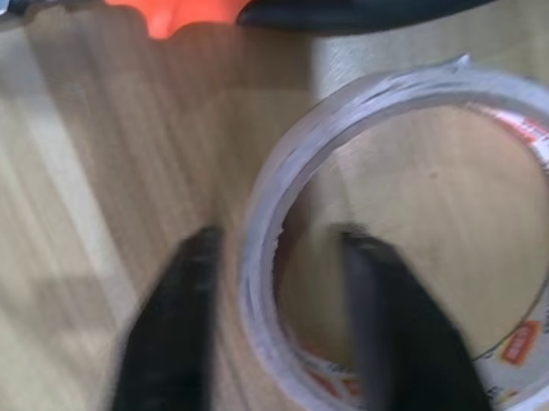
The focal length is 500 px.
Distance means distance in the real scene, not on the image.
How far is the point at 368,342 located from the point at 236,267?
3.5 cm

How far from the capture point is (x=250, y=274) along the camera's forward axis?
109mm

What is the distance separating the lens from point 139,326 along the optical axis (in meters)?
0.088

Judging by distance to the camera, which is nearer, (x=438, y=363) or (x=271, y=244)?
(x=438, y=363)

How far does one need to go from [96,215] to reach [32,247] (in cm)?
1.7

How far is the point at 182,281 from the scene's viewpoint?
99 millimetres

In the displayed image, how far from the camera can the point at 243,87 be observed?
10.9cm

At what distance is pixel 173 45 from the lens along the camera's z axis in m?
0.105

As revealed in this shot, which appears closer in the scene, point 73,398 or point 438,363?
point 438,363

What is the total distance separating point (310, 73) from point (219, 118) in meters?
0.022

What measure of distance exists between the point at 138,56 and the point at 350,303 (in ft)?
0.236

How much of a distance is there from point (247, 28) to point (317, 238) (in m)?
0.049

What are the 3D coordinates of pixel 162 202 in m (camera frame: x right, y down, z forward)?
(-0.026, -0.001, 0.113)

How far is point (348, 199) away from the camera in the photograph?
0.117 metres

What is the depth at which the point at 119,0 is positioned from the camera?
91 millimetres

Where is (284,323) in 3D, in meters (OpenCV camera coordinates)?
(0.002, 0.029, 0.121)

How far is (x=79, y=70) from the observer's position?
0.105 m

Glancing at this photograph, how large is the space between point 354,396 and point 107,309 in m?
0.063

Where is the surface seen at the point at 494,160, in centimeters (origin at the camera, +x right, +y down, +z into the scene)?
(5.0, -1.0, 11.8)

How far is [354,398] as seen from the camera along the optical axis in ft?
0.398

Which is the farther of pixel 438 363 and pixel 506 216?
pixel 506 216
